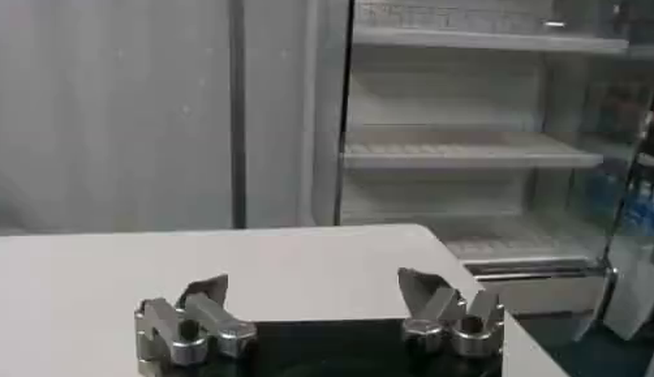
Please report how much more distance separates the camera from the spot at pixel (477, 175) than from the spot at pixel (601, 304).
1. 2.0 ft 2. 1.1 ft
2
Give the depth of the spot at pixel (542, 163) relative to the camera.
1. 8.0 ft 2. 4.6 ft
2
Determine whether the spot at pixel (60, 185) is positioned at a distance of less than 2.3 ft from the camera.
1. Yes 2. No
2
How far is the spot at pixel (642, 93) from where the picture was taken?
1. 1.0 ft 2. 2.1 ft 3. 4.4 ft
3
